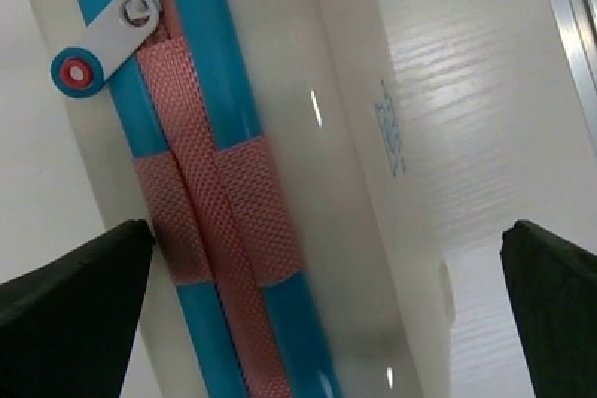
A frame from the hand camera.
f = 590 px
Query: If this photo were printed and then turned round through a half circle, which side would the pink zipper strip @ x=180, y=99 be on, right or left?
Result: Right
Query: With pixel columns counted from the left edge, is the pink zipper strip @ x=180, y=99's column minus the centre column negative or positive?
Result: Negative
